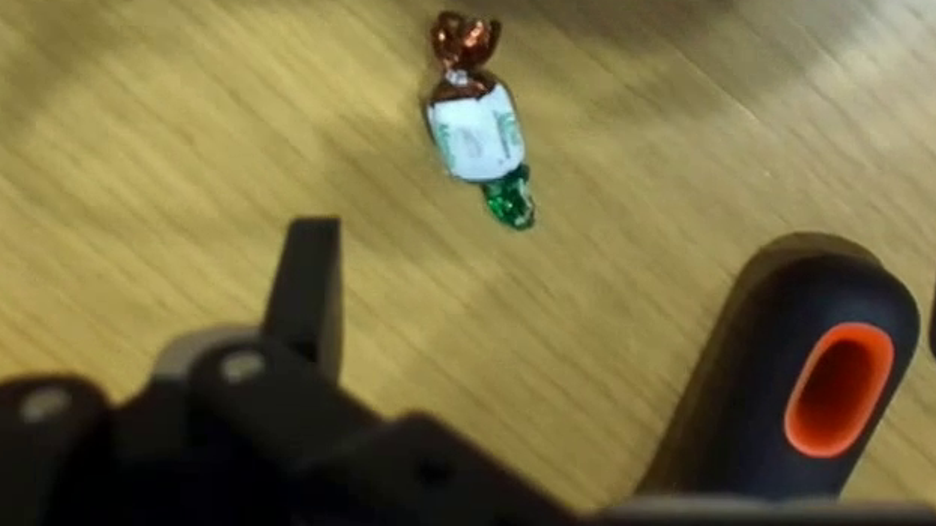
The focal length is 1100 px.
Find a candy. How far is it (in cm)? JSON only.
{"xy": [471, 105], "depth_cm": 25.7}
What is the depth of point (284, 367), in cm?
11.6
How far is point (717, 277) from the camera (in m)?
0.283
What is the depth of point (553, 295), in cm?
28.8
